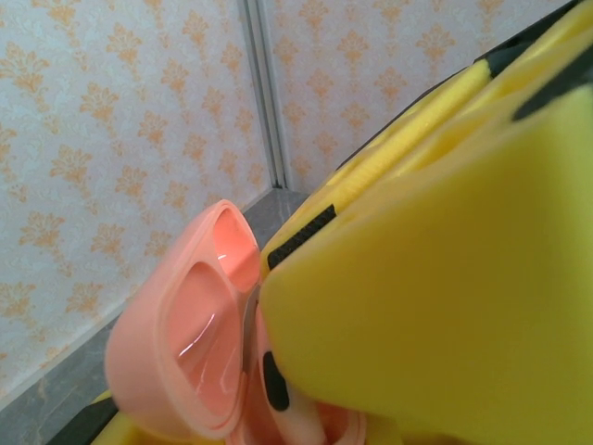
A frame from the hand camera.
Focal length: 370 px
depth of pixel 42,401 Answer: Around 44.6 cm.
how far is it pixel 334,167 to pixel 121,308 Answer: It comes to 49.7 cm.
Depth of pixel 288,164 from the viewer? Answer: Looks like 86.1 cm.
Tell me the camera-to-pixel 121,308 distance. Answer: It's roughly 58.6 cm from the lens.
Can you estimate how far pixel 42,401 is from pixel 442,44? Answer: About 74.6 cm.
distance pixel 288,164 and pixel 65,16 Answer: Best guess: 50.8 cm.
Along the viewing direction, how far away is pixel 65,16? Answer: 45.2 cm or so.
